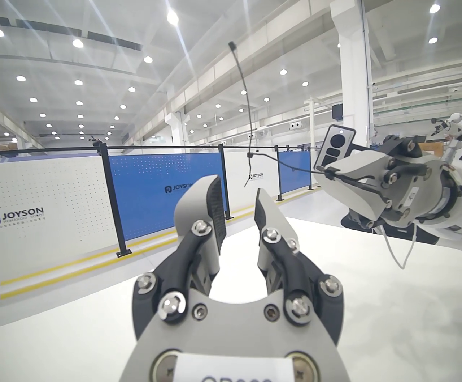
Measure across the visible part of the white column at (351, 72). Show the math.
Real span ≈ 66.6 cm
Opposite edges: (341, 74), (371, 71)
Apparent span = sqrt((371 - 341)^2 + (74 - 71)^2) = 30 px
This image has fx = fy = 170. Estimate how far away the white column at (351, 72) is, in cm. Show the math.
Distance = focal length * real span / apparent span = 170 * 66.6 / 30 = 377.4 cm
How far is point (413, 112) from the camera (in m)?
3.92
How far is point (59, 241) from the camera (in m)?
1.55
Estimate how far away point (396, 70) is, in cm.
415.6
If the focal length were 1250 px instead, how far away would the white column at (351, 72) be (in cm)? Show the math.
Distance = focal length * real span / apparent span = 1250 * 66.6 / 30 = 2775.0 cm
